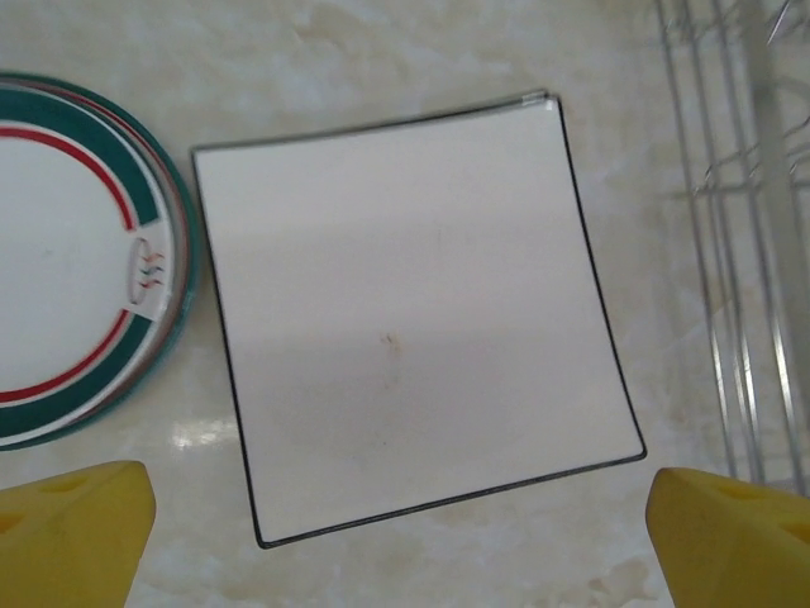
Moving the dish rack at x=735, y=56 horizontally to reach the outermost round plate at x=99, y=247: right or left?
Left.
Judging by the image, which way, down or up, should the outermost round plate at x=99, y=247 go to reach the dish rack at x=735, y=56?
Up.
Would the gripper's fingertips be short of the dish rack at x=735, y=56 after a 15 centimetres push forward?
Yes.
